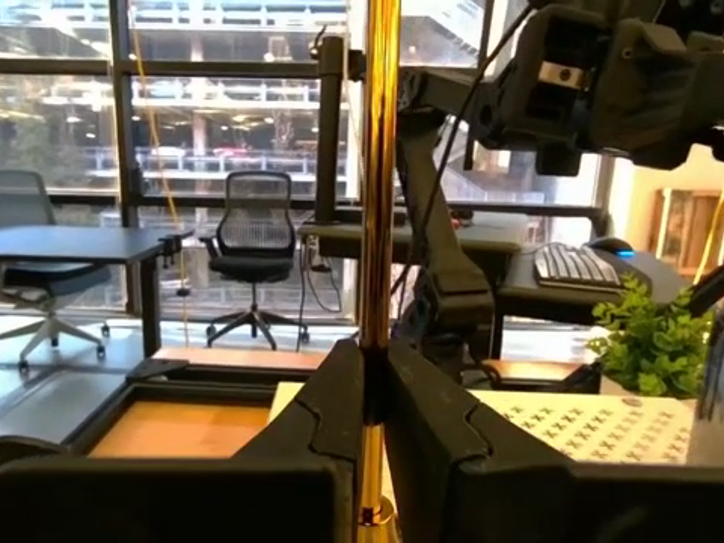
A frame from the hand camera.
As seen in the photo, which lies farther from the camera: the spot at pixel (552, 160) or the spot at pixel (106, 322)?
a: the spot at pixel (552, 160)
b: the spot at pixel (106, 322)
b

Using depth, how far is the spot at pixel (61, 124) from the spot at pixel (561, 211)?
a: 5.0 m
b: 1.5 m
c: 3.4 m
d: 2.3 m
c

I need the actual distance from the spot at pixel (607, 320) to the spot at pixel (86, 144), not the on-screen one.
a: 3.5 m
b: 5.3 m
a

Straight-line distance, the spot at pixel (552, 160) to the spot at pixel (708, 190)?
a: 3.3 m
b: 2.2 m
a

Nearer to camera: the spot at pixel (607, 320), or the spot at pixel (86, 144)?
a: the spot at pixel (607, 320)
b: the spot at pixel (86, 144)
a

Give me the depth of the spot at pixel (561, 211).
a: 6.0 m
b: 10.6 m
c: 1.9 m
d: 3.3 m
d

